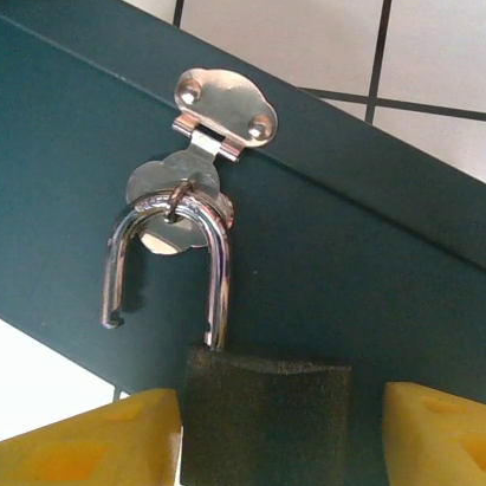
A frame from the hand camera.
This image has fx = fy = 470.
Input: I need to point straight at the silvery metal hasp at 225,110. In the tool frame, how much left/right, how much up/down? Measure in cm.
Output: left by 1.1 centimeters / up by 5.3 centimeters
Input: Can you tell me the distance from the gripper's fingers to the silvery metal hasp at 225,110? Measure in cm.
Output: 6.3 centimeters
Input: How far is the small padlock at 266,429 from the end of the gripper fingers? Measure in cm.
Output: 0.8 centimeters
